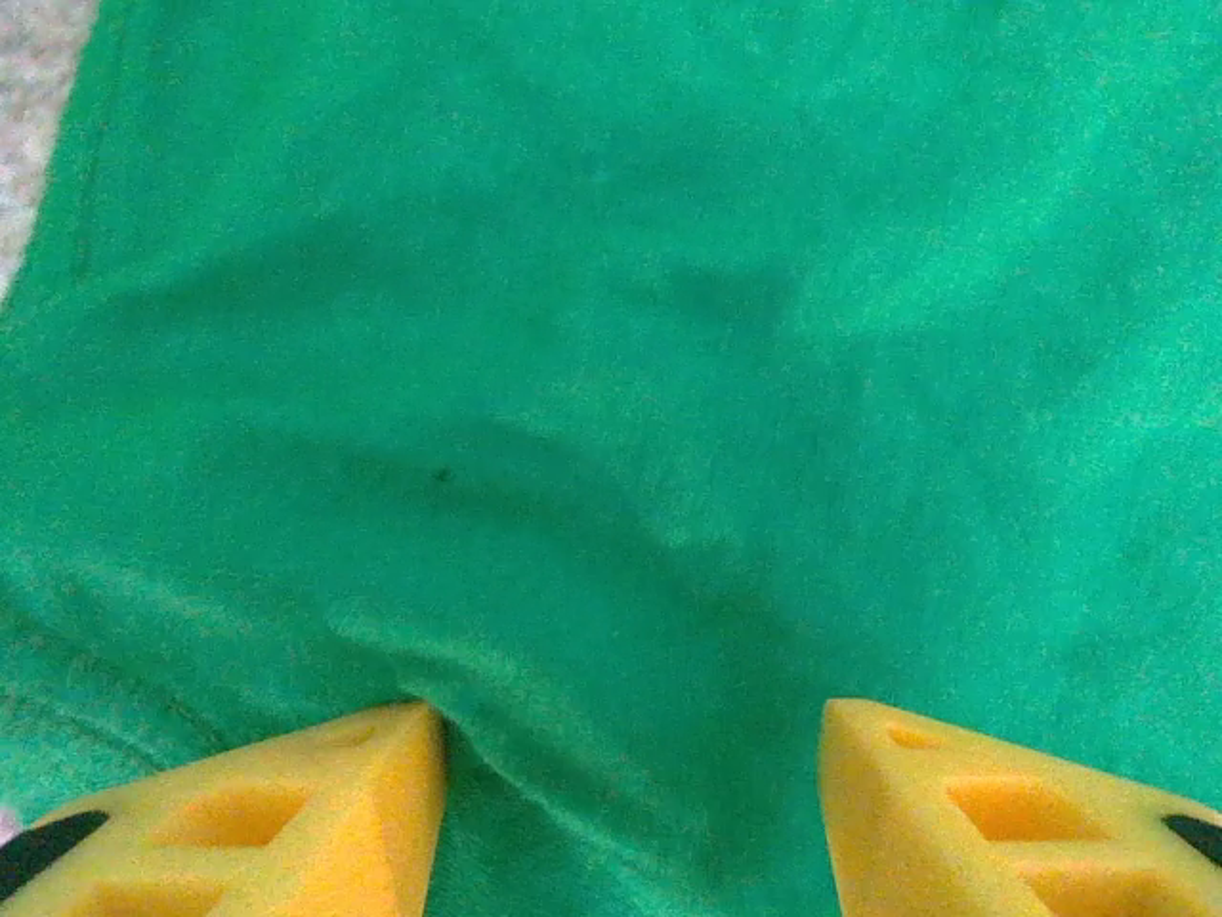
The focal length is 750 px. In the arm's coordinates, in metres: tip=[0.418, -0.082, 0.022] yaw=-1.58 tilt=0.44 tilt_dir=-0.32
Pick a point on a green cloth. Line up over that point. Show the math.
Green cloth: pixel (625, 381)
Going straight down, the gripper lands at: (629, 737)
Offset right in the image ~ 0.000 m
Offset up in the image ~ 0.045 m
Image right, in the arm's axes = (cos(yaw), sin(yaw)) = (cos(-1.58), sin(-1.58)) = (-0.009, -1.000)
Image up, in the arm's axes = (-sin(yaw), cos(yaw)) = (1.000, -0.009)
Move = offset right * image right + offset up * image up = 0.000 * (-0.009, -1.000) + 0.045 * (1.000, -0.009) = (0.045, 0.000) m
Goal = tip + move = (0.418, -0.082) + (0.045, 0.000) = (0.463, -0.082) m
Length of the move = sqrt(0.045**2 + 0.000**2) = 0.045 m
Lined up already (within 0.02 m)? 0.045 >= 0.02, so no
